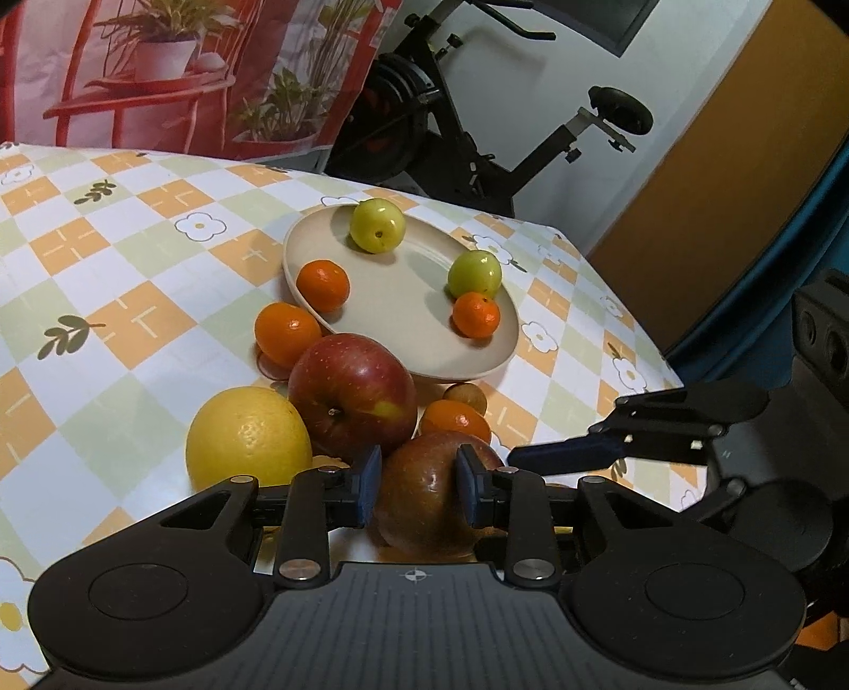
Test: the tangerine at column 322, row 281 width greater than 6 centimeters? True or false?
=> false
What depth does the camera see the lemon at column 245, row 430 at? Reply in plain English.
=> I'd estimate 14.1 centimeters.
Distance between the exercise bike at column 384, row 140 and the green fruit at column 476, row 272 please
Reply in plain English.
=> Estimated: 112.8 centimeters.
